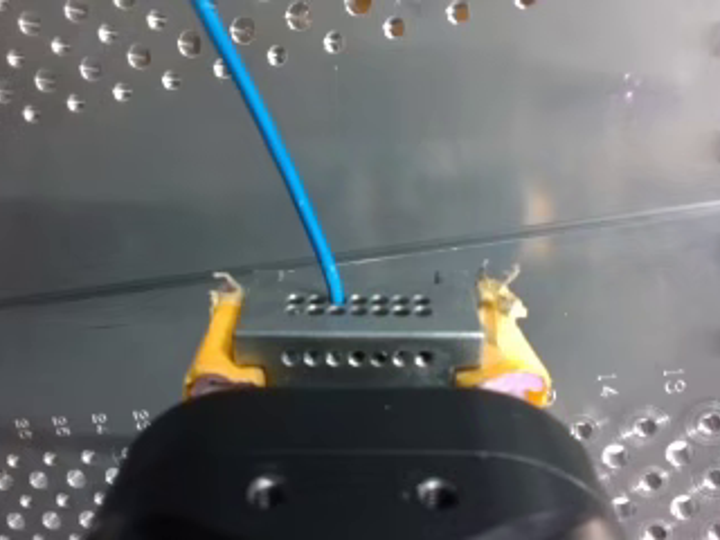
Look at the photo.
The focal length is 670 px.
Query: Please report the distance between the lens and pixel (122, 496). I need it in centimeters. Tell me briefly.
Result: The distance between the lens and pixel (122, 496) is 7.8cm.
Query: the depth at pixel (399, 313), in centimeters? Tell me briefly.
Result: In this image, the depth of pixel (399, 313) is roughly 12.3cm.
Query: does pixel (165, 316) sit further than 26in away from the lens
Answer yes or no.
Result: No.
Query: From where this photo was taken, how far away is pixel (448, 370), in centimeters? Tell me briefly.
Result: In this image, the depth of pixel (448, 370) is roughly 11.9cm.
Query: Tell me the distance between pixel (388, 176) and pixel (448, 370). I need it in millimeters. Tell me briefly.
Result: The distance separating pixel (388, 176) and pixel (448, 370) is roughly 116mm.
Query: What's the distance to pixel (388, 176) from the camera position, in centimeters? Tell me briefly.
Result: The z-distance from the camera to pixel (388, 176) is 22.4cm.
